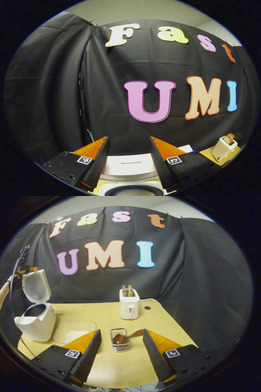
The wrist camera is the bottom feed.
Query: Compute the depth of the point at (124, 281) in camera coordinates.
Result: 82.2cm
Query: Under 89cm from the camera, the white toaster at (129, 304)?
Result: yes
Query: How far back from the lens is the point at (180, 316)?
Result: 83.9cm
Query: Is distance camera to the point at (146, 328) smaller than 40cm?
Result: no
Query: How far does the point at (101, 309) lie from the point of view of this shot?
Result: 66.2cm
